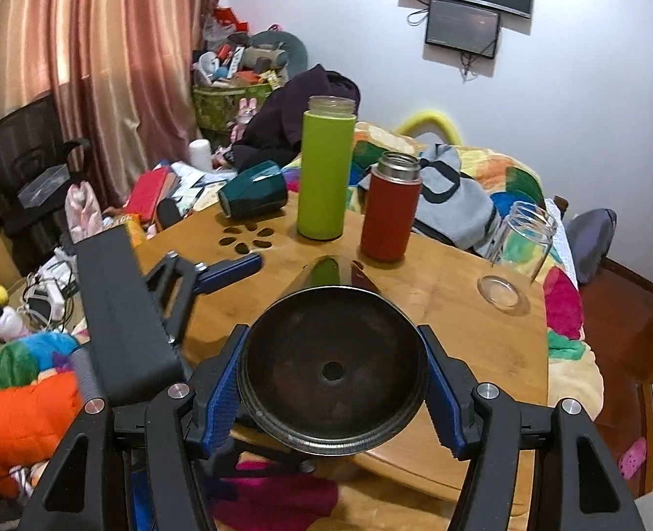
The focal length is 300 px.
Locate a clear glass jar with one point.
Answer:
[523, 236]

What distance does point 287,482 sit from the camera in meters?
0.208

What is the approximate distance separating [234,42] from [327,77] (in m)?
1.196

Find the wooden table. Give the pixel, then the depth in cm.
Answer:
(459, 302), 32.9 cm

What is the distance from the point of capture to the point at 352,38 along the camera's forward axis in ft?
4.901

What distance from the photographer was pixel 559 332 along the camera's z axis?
43.4 cm

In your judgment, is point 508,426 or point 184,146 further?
point 184,146

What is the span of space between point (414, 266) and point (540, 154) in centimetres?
163.9

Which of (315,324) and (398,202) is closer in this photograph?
(315,324)

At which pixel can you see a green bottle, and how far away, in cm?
[325,172], 35.1 cm

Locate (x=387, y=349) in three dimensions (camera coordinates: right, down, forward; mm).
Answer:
(23, 32, 113)

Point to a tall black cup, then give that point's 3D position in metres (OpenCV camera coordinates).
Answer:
(333,371), at (0.003, 0.042, 0.114)

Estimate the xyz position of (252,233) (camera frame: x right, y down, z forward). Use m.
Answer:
(-0.101, -0.043, 0.403)

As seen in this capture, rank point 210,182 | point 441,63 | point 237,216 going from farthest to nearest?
point 441,63 > point 210,182 > point 237,216

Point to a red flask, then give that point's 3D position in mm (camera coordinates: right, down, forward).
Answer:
(390, 206), at (72, -66, 333)

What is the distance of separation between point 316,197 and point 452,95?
159.3 centimetres

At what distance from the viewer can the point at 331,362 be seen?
115 mm

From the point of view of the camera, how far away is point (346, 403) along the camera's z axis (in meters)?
0.109

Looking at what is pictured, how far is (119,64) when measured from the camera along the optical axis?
45.72 inches

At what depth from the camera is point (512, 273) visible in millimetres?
306

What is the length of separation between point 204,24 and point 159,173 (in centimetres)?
162.5

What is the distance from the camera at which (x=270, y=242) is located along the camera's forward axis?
39.1cm
